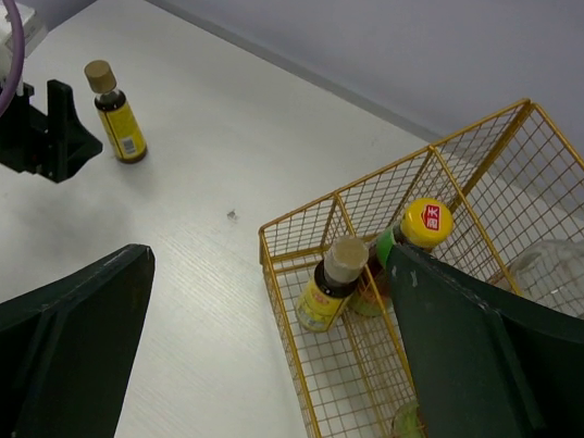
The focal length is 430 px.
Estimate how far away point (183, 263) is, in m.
0.50
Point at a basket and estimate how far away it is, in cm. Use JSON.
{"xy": [357, 368], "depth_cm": 44.1}
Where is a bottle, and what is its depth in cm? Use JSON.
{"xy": [125, 136], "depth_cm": 53.5}
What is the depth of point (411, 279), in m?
0.12
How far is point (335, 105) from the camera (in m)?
0.64
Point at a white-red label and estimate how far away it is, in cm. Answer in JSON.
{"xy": [432, 212], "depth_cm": 28.7}
